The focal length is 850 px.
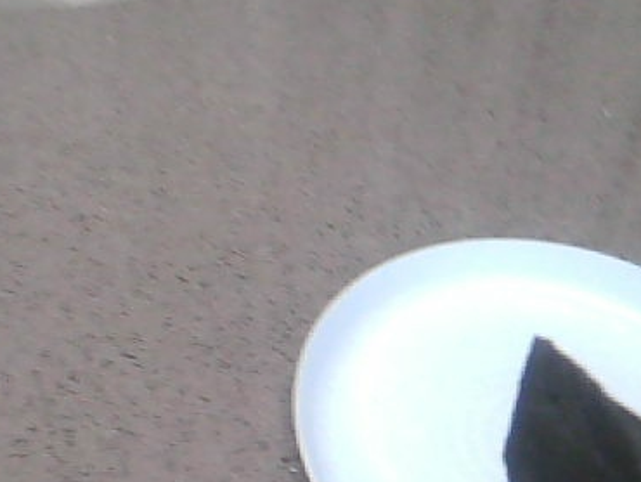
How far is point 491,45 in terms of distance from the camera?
1.855 ft

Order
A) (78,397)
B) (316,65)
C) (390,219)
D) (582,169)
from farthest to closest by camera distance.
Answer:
(316,65) > (582,169) > (390,219) > (78,397)

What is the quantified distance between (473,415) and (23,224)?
230 millimetres

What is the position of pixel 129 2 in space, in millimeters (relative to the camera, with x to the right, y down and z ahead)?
(-137, -171, 599)

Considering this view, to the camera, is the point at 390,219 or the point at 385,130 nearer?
the point at 390,219

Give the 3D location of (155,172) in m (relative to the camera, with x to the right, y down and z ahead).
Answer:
(-0.088, -0.037, 0.446)

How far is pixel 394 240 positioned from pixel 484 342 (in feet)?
0.236

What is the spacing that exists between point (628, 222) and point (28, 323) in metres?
0.288

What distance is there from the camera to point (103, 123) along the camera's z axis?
47.9 cm

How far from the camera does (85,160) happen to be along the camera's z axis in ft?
1.480

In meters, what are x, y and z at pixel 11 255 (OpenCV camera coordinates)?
(-0.147, 0.007, 0.392)

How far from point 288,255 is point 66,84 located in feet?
0.675

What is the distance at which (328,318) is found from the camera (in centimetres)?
34.7

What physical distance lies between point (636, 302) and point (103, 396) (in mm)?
226

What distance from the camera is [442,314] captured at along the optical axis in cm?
37.6

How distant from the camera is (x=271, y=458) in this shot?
31.9 cm

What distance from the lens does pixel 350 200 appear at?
437 mm

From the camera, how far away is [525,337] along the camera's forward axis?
373 mm

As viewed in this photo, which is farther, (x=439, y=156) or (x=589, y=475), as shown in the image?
(x=439, y=156)

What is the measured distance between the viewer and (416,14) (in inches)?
23.54

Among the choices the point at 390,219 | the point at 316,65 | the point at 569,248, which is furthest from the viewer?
the point at 316,65

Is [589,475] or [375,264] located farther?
[375,264]

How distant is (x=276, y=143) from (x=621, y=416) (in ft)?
1.292
